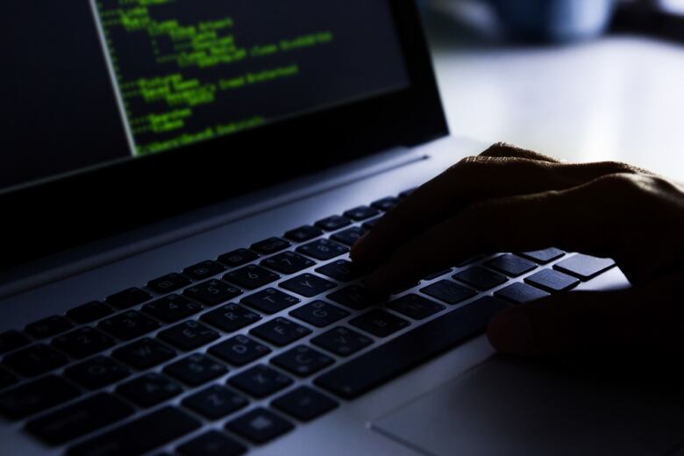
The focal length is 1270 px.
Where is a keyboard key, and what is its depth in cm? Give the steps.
Location: (409, 349)
Opposite edges: (327, 389), (504, 303)
Size in the image = √((504 − 327)² + (389 − 303)²) = 197 px
Real size ≈ 7.8 cm
Distance from the camera = focal length × real size / size in the image = 1270 × 7.8 / 197 = 50.3 cm
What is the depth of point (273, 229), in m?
0.608
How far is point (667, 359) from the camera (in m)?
0.498
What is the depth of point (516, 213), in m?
0.539
